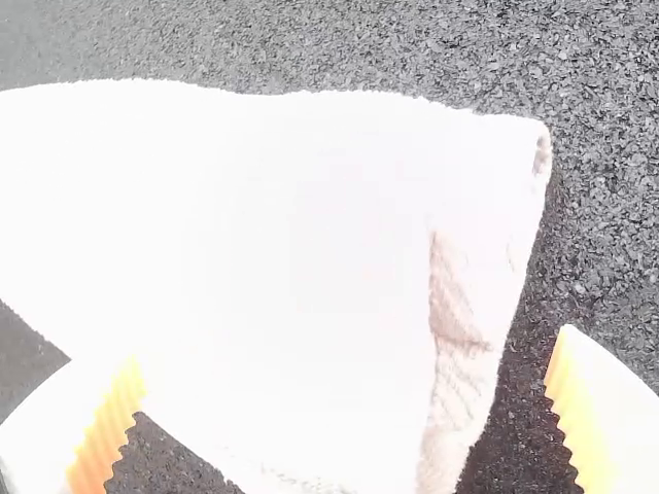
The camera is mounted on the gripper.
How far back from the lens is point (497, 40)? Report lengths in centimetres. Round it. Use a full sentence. Point (497, 40) appears at a camera distance of 13cm.
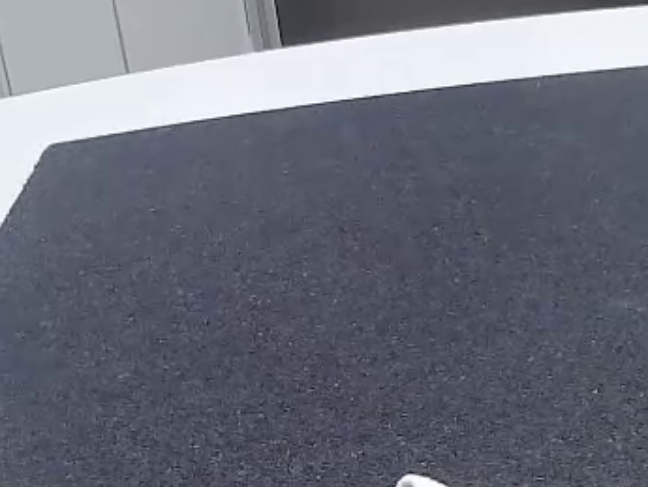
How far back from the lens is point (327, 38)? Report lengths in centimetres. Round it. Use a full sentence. Point (327, 38) appears at a camera distance of 145cm.
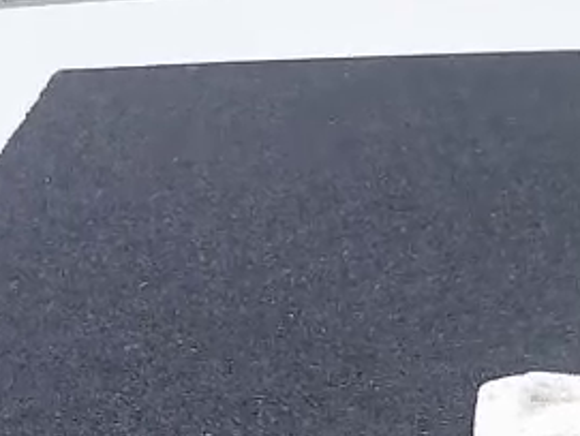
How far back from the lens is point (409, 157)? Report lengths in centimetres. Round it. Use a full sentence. Point (409, 157) appears at a camera distance of 71cm.
